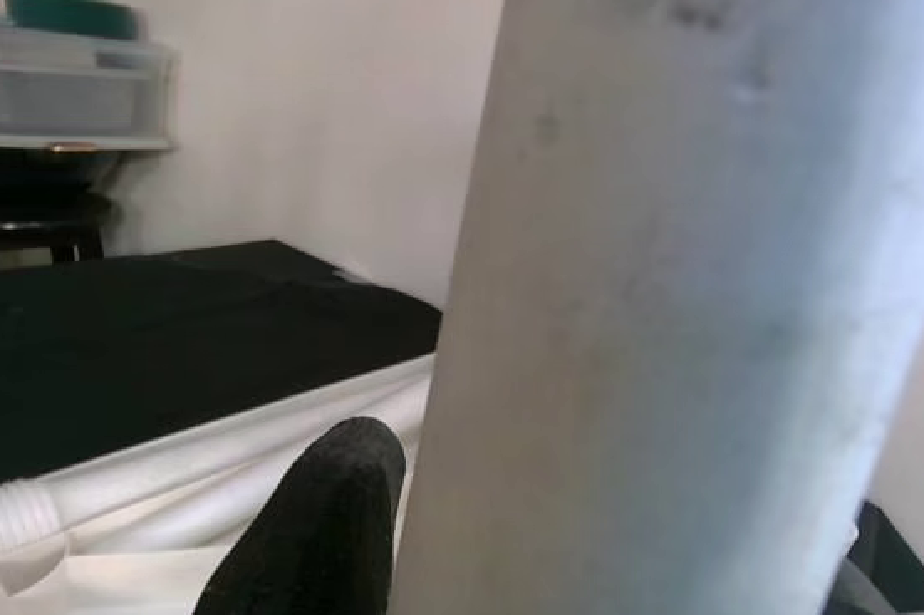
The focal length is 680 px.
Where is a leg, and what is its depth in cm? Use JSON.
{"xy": [671, 357], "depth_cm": 5.4}
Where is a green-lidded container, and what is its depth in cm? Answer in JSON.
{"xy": [34, 71], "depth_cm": 85.6}
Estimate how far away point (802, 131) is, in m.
0.050
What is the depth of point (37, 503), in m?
0.367
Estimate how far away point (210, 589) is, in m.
0.066
